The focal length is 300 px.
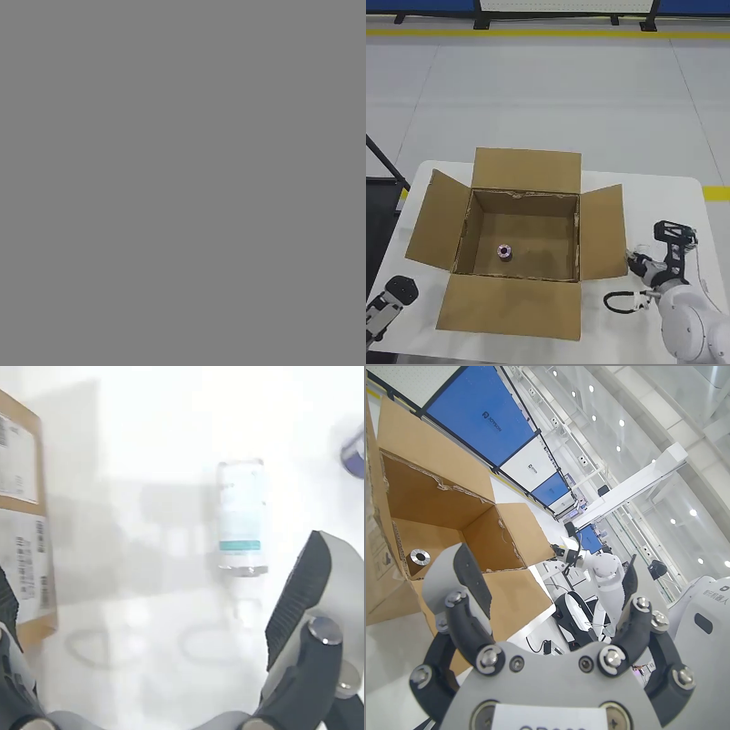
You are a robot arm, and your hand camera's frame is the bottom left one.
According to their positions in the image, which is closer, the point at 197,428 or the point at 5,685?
the point at 5,685

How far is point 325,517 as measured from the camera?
0.881 feet

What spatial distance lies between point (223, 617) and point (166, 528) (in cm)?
9.7

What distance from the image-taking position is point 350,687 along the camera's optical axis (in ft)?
0.262

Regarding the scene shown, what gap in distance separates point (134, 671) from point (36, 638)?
0.097m

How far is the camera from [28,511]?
280 mm

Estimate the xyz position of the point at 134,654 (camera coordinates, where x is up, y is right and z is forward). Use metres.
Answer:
(-0.103, -0.047, 0.305)

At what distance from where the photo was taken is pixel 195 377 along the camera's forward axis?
280mm

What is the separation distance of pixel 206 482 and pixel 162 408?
87mm

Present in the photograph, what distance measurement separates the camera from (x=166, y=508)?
11.50 inches

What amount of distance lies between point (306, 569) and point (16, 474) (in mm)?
266

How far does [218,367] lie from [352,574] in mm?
261

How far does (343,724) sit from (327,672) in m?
0.018

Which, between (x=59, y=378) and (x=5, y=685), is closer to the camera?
(x=5, y=685)

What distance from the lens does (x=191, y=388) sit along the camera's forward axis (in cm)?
28.1

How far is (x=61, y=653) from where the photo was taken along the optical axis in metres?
0.319

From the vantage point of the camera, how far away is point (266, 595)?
281 millimetres

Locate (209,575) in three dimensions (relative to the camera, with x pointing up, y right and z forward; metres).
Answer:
(-0.027, 0.024, 0.289)

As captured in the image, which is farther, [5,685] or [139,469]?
[139,469]

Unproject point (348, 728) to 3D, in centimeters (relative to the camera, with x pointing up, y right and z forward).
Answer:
(-4.4, 4.0, 7.8)

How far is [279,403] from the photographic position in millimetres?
269
